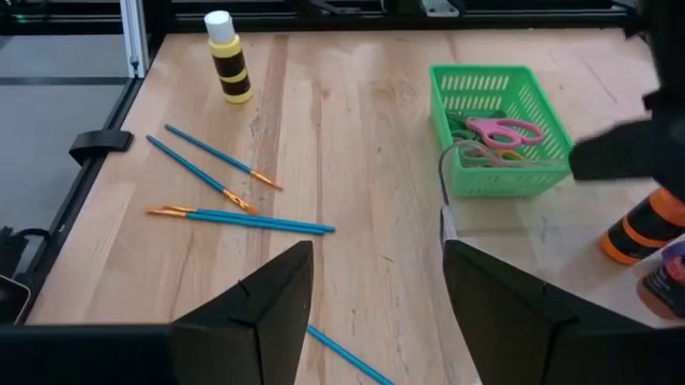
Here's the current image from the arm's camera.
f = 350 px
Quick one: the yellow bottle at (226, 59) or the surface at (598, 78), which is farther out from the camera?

The surface at (598, 78).

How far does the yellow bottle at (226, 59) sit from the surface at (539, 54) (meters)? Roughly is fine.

About 0.43 m.

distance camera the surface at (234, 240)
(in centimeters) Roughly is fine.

About 31 cm.

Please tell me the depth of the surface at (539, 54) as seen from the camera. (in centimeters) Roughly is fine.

About 50 cm.

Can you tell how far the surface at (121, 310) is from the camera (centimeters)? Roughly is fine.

About 27 cm.

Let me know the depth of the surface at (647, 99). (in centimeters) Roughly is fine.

About 19 cm.

